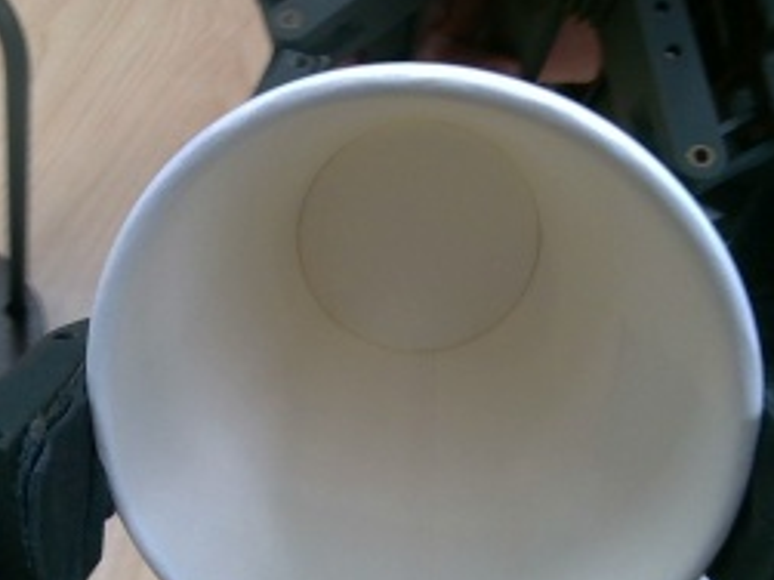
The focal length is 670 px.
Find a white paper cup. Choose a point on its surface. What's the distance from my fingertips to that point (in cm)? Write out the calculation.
Where the fingertips would meet: at (366, 384), depth ≈ 11.2 cm
White paper cup: at (427, 353), depth ≈ 12.4 cm
Ahead = object depth - fingertip depth = 12.4 - 11.2 = 1.2 cm
Right of the fingertips ≈ 1.2 cm
Down from the fingertips ≈ -0.5 cm
Distance = √(ahead² + right² + down²) = √(1.2² + 1.2² + (-0.5)²) = 1.8 cm
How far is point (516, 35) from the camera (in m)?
0.16
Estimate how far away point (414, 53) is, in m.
0.17
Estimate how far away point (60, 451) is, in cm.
7.2
